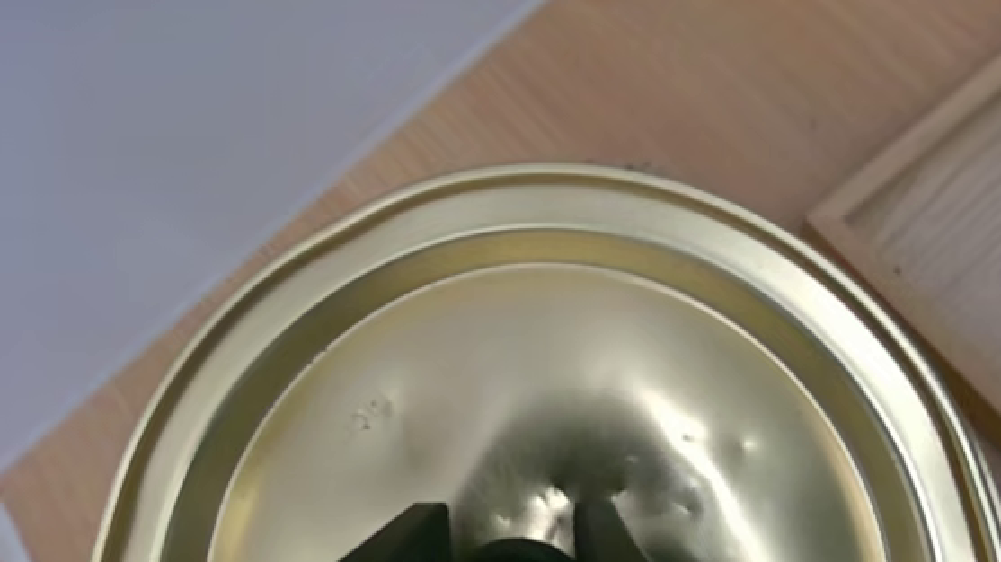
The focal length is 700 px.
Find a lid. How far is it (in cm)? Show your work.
Pixel: (509, 333)
Edges: (155, 398), (998, 507)
Size in the image = √((998 − 155)² + (507 − 398)²) = 850 px
True size ≈ 16.5 cm
Depth = focal length × true size / size in the image = 700 × 16.5 / 850 = 13.6 cm
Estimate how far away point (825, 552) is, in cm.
14.0
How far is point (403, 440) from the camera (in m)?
0.150
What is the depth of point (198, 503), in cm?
14.5
